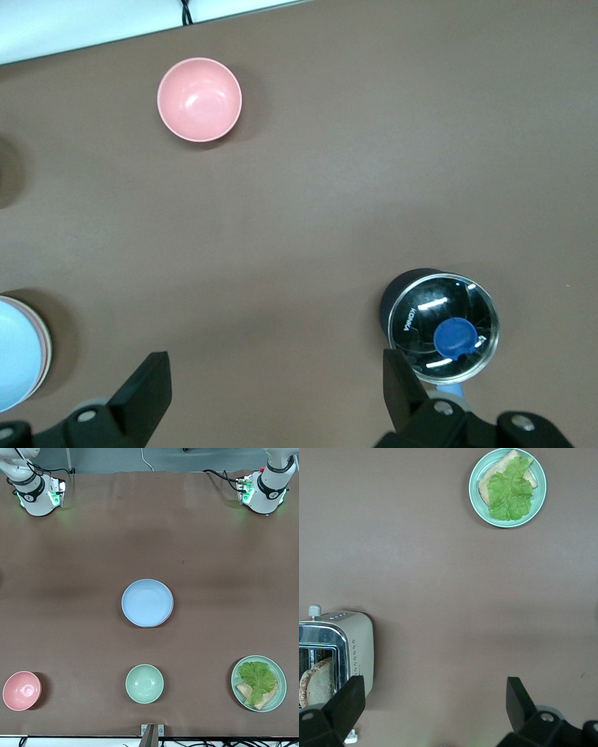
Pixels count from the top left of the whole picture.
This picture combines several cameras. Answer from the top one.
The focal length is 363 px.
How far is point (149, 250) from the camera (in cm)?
63.2
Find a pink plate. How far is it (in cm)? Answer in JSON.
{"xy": [45, 346], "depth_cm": 59.9}
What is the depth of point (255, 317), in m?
0.63
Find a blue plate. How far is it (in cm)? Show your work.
Location: (17, 358)
Endpoints: (21, 312), (21, 401)
Apparent size = 401 - 312 = 89 px
Real size ≈ 15.0 cm
Depth = focal length × real size / apparent size = 363 × 15.0 / 89 = 61.2 cm
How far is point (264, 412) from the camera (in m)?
0.64
